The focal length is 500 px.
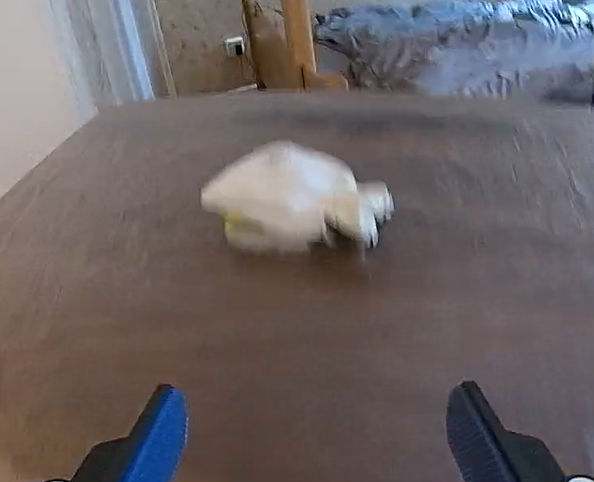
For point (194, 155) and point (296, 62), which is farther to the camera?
point (296, 62)

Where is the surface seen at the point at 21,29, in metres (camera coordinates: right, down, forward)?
(-0.393, -0.307, 0.583)

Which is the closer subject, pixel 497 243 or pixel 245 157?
pixel 497 243

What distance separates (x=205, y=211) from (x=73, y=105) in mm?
444

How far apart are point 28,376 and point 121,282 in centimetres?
8.8

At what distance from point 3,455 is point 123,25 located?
1.358 metres

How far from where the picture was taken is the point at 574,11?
6.661ft

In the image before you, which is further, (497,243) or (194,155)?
(194,155)

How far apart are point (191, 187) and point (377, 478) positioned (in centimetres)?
27.4

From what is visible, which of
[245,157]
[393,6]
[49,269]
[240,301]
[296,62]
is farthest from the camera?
[393,6]

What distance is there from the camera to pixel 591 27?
1.804 m

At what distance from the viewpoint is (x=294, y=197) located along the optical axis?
0.914 feet

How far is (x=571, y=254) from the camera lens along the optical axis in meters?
0.269

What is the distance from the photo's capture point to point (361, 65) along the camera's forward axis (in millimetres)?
1565

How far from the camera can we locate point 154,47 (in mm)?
2294

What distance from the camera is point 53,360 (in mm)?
264

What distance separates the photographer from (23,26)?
58.1 cm

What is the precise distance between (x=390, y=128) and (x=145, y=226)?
0.221 m

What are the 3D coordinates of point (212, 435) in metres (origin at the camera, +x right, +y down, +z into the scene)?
(-0.040, 0.089, 0.214)

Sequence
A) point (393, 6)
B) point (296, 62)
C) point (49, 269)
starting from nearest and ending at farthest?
point (49, 269)
point (296, 62)
point (393, 6)

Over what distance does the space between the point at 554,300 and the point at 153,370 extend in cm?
22.0

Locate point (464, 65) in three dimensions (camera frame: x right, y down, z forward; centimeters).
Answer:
(51.4, -55.7, 142.7)

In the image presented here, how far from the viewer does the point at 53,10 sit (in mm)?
587
